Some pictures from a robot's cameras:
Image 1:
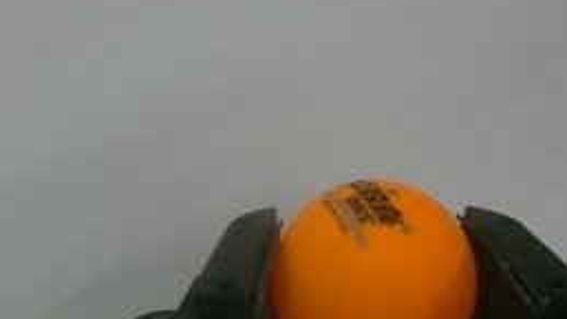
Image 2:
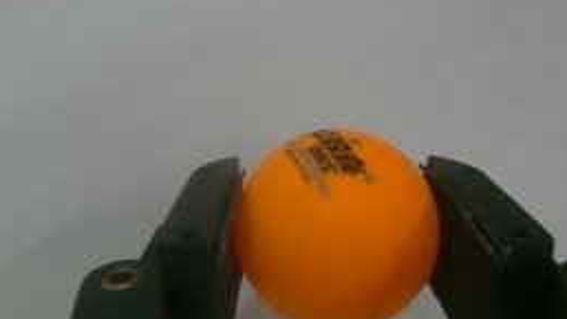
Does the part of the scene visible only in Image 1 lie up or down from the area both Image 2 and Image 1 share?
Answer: up
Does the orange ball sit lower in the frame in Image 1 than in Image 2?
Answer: yes
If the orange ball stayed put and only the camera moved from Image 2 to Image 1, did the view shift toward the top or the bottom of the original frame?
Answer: the top
